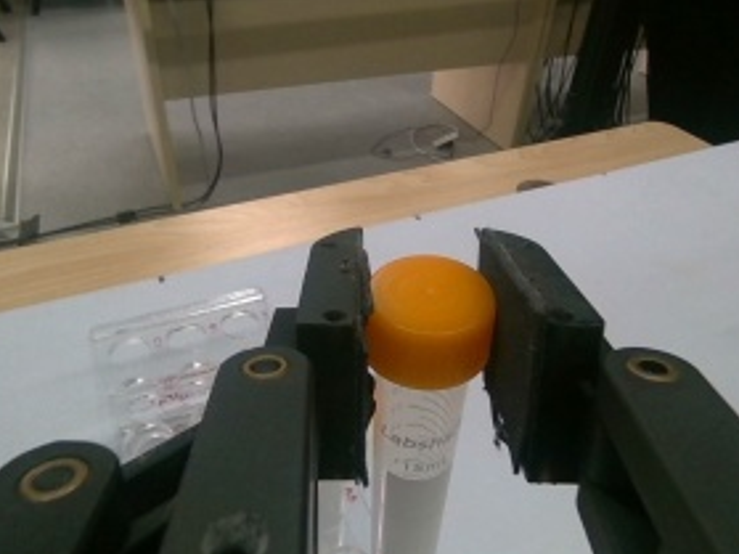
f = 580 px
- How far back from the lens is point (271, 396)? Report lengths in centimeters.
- 7 cm
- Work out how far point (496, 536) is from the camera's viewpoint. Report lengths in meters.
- 0.26 m
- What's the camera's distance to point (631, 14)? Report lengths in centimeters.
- 140 cm
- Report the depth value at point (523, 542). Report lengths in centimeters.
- 26 cm
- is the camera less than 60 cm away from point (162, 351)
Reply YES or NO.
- YES
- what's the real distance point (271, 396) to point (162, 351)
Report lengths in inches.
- 8 in
